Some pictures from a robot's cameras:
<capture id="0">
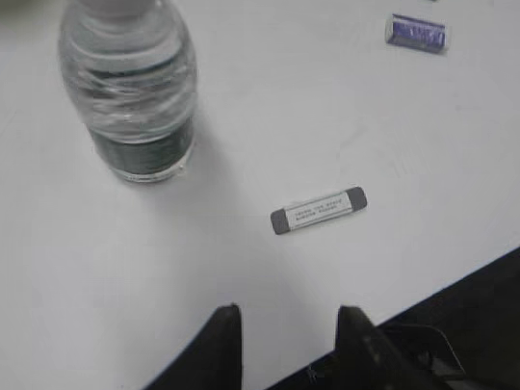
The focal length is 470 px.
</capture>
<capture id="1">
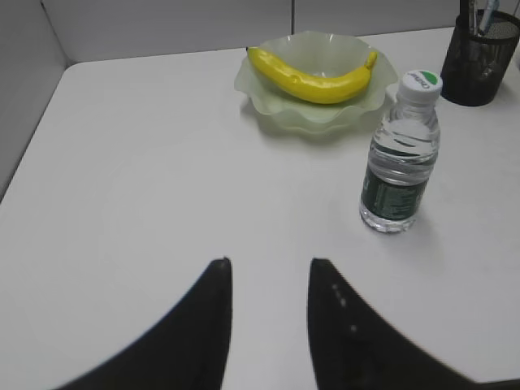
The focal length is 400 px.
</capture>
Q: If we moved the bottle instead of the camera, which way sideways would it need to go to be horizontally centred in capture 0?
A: Right.
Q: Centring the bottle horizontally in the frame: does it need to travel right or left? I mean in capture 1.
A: Left.
